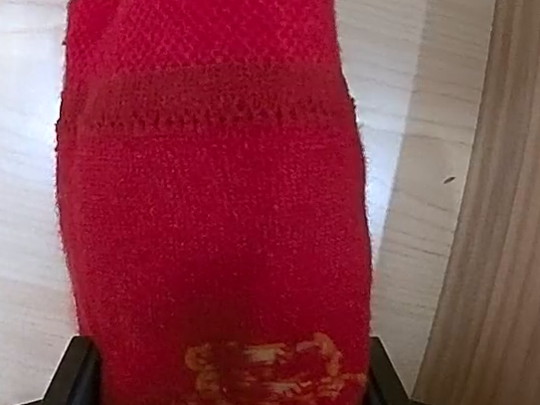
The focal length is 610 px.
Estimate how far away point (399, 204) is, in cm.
13.5
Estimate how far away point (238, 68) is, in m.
0.082
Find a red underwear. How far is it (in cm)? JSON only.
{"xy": [216, 217], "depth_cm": 8.4}
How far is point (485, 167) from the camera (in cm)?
13.0
